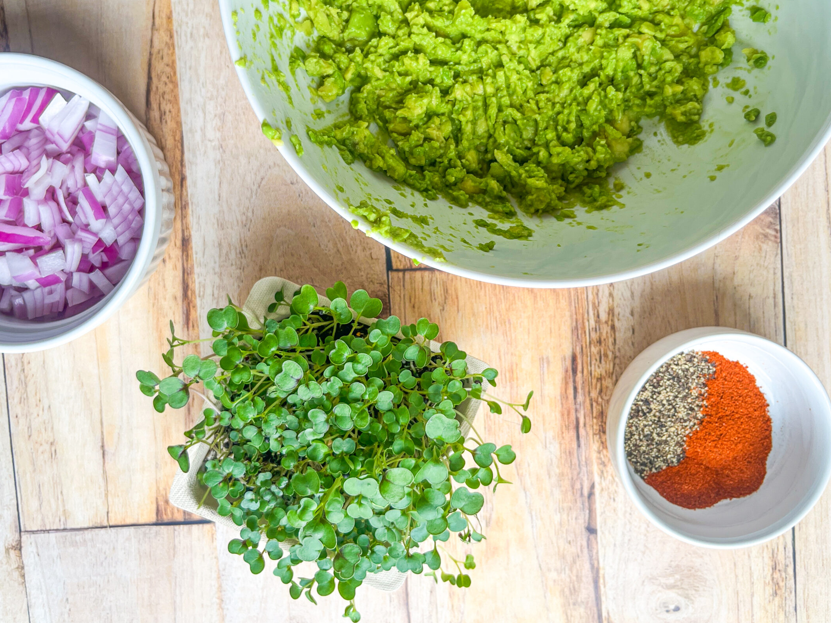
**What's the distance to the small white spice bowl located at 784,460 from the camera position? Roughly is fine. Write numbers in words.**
Two hundred eighty-nine millimetres.

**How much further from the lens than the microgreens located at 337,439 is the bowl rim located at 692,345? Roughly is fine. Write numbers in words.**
Forty-three millimetres.

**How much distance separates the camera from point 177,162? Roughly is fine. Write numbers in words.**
Two hundred ninety-one millimetres.

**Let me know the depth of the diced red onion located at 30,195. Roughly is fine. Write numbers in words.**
Two hundred seventy-eight millimetres.

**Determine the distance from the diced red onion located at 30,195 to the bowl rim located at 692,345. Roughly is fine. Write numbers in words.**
Two hundred eighteen millimetres.

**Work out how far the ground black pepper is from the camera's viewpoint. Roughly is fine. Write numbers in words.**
Two hundred ninety-one millimetres.

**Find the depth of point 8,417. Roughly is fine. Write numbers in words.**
Two hundred ninety-nine millimetres.

